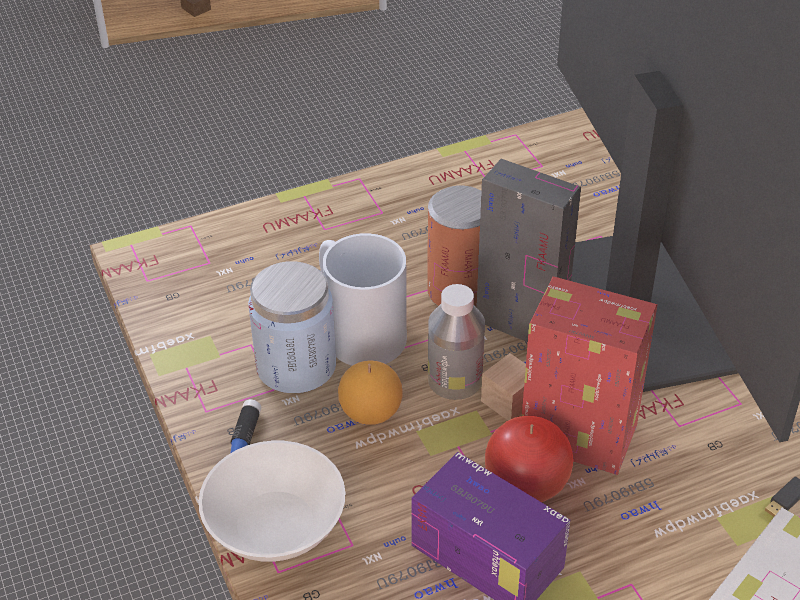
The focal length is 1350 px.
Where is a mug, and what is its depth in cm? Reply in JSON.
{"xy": [366, 310], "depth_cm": 129.7}
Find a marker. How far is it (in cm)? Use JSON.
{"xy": [245, 424], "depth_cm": 127.6}
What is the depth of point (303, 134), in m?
2.653
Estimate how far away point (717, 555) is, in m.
1.185
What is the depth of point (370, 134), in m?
2.651
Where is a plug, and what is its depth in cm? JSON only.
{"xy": [785, 497], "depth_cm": 121.8}
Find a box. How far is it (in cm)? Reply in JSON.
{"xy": [523, 243], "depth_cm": 129.1}
